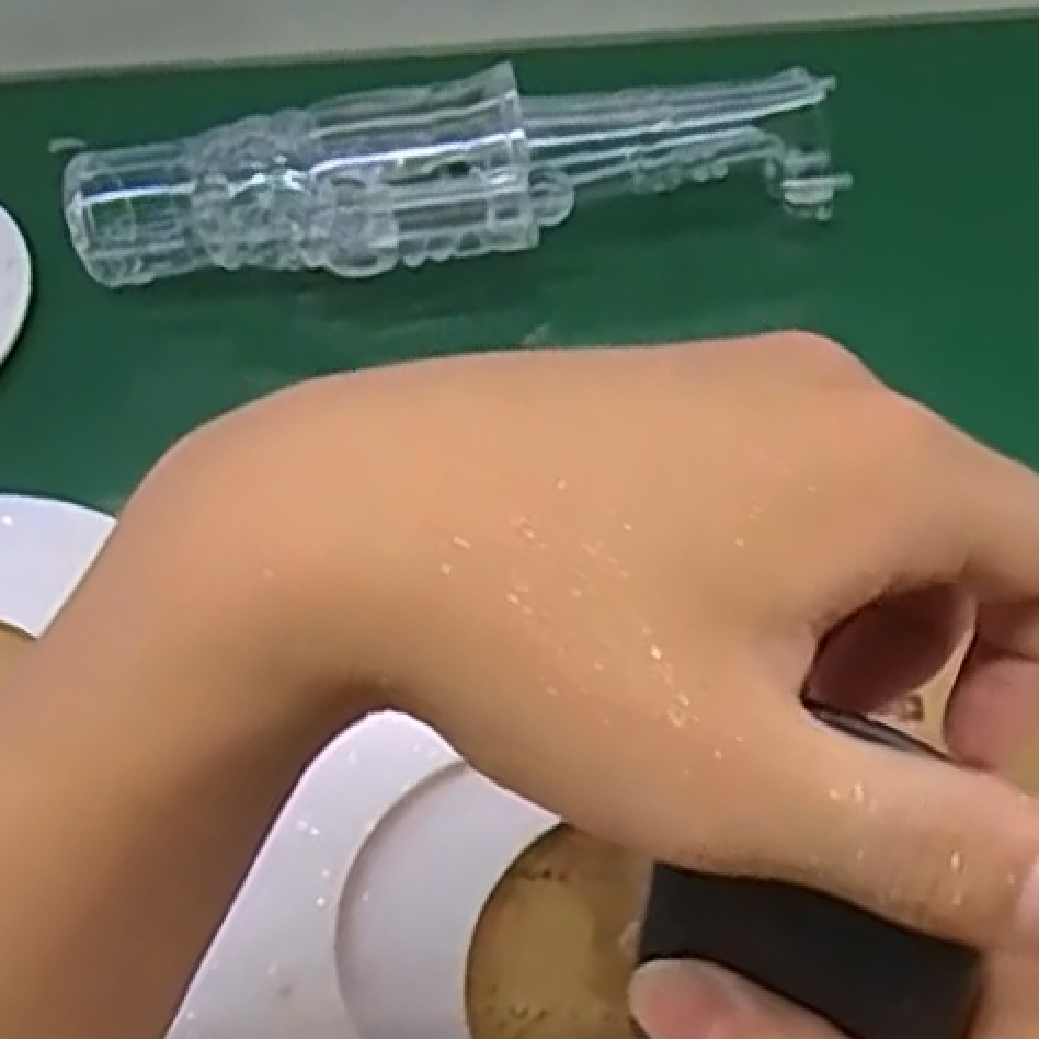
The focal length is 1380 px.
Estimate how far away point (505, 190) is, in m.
0.500
